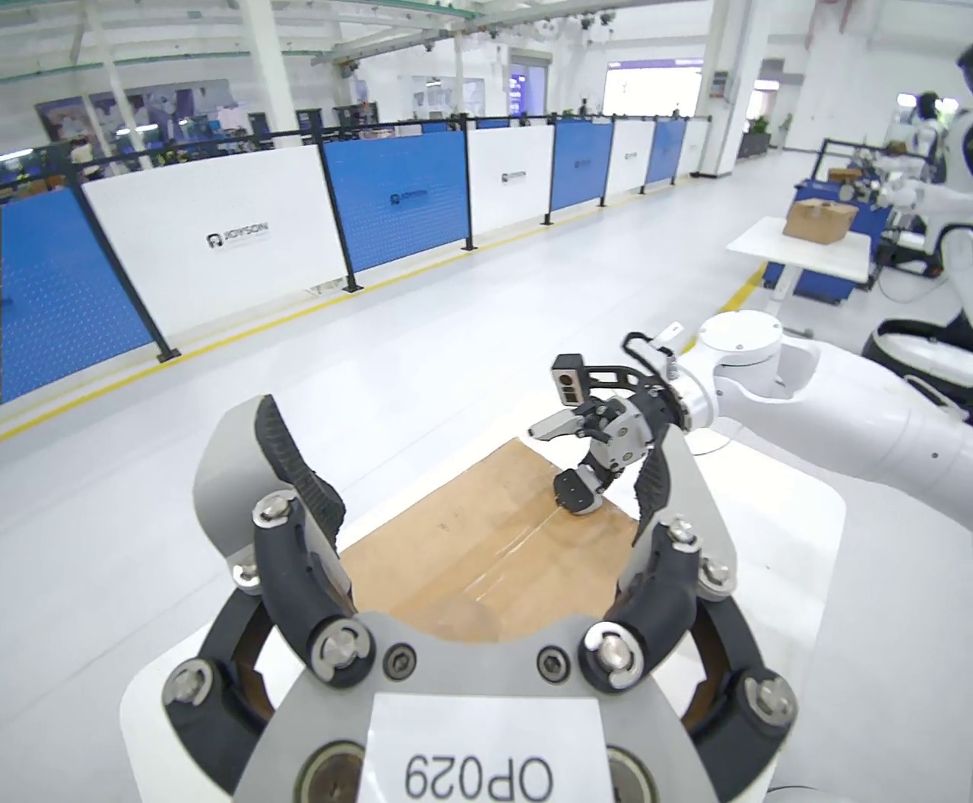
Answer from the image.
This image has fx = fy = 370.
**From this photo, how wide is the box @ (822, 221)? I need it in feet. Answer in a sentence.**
The width across the box @ (822, 221) works out to 1.3 feet.

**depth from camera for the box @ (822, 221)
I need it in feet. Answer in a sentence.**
Seen from the camera, the box @ (822, 221) lies at a depth of 7.0 feet.

